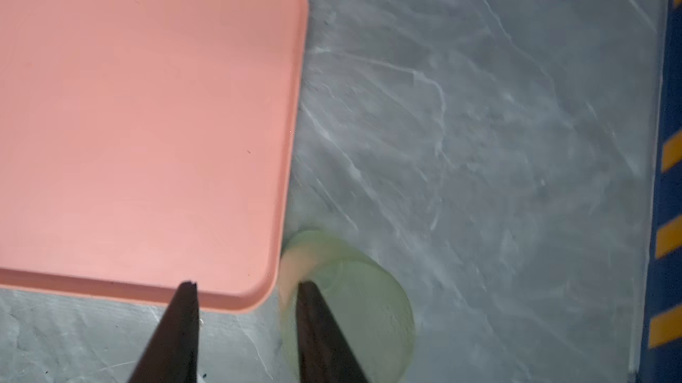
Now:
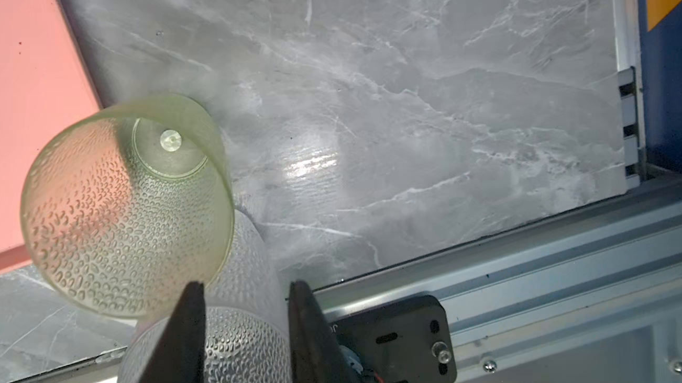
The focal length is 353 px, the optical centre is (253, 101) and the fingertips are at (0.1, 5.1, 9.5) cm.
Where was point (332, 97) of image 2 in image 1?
[428, 289]
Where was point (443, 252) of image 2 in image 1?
out of view
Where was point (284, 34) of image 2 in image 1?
[412, 230]
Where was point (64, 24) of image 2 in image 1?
[284, 156]
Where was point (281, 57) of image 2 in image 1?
[405, 244]
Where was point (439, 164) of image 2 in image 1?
[485, 380]
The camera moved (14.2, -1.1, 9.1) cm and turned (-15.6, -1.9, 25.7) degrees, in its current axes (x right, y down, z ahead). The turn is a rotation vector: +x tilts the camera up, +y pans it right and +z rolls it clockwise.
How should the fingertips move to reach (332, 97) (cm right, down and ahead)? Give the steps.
In image 1: (428, 289)
Lens distortion: small
With the camera's turn undone = (428, 289) rotated by (15.6, 1.9, -25.7) degrees = (471, 96)
Disparity in x = 471 - 332 = 139 px
Pixels from centre = 471 - 253 = 218 px
Depth = (focal length * move right - pixels from centre * move ahead) / disparity = (353 * 14.2 - 218 * 9.1) / 139 = (5012.6 - 1983.8) / 139 = 3028.8 / 139 = 21.8 cm
Right of the camera = (x - centre x) * depth / focal length = (332 - 253) * 21.8 / 353 = 4.9 cm
Down from the camera = (y - centre y) * depth / focal length = (97 - 101) * 21.8 / 353 = -0.2 cm
Offset = (right, down, depth) - fingertips = (4.9, -0.2, 21.8) - (0.1, 5.1, 9.5) = (4.8, -5.3, 12.3) cm
Between the fingers? no
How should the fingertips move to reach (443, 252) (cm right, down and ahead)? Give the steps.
In image 1: out of view, so can't triangulate
Depth ~ 25.3 cm
Right of the camera ~ 13.6 cm
Down from the camera ~ 10.2 cm
Offset = (right, down, depth) - fingertips = (13.6, 10.2, 25.3) - (0.1, 5.1, 9.5) = (13.5, 5.1, 15.8) cm
Between the fingers? no
